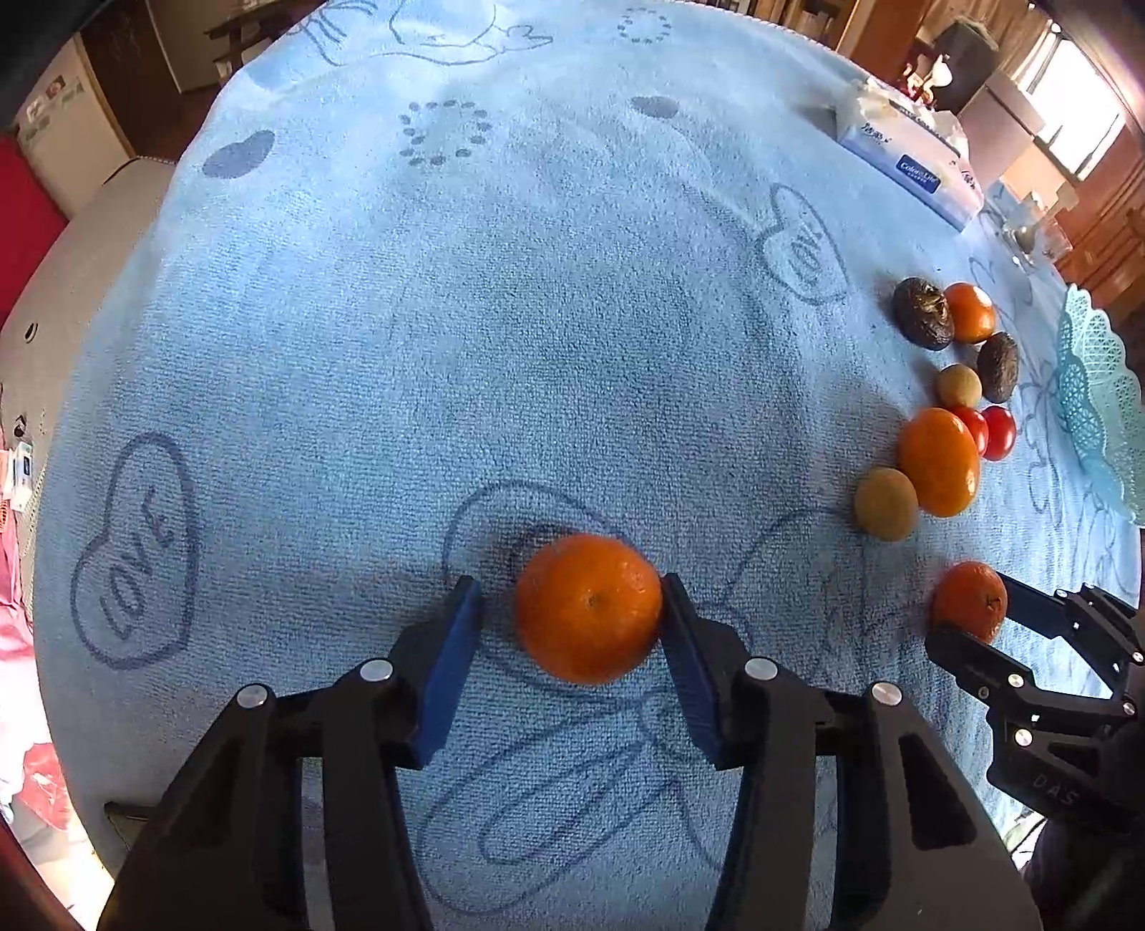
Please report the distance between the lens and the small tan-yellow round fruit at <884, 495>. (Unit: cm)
Roughly 12 centimeters
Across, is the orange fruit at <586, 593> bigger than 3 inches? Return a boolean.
False
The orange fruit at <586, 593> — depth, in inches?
Roughly 4 inches
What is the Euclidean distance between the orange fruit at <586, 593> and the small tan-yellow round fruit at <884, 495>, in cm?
Roughly 11 centimeters
